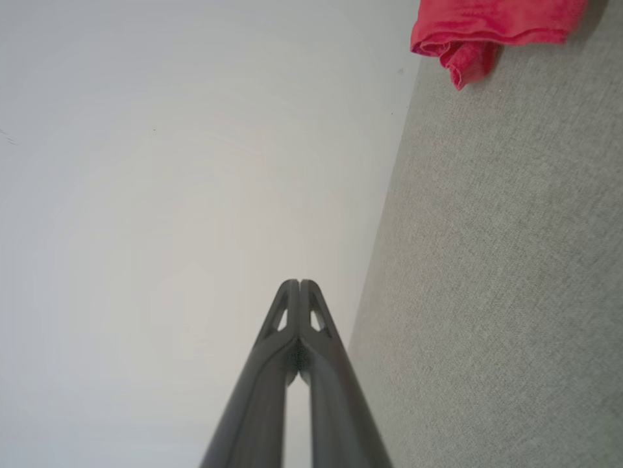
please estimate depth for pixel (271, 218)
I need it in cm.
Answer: 64.6
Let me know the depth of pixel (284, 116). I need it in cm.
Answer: 57.5
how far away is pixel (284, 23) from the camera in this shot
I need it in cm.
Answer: 51.8
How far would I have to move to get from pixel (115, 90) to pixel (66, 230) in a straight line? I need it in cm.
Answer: 26.7
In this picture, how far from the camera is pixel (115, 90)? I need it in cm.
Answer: 51.4
